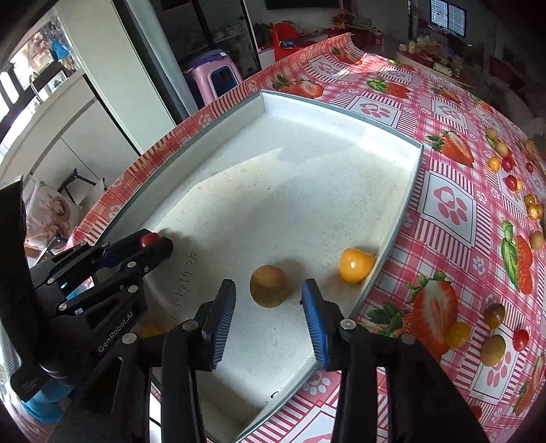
Suppose the brown round fruit near x=270, y=285 is dragged straight away from the orange fruit near x=356, y=265. Which way does it move in the camera's view, right or left?
A. right
B. left
B. left
If you cut the picture in two and binned the half without the orange fruit near x=356, y=265, which half, right or left, did you bin?
A. left
B. right
A. left
